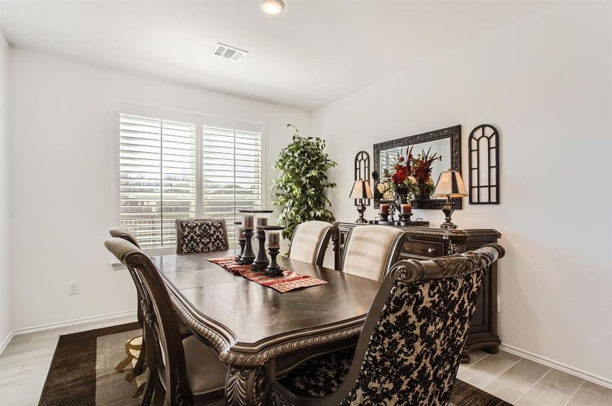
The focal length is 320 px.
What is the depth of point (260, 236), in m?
2.059
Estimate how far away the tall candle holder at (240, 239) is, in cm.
244.3
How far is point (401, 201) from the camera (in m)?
3.264
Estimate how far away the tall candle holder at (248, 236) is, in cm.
230.3
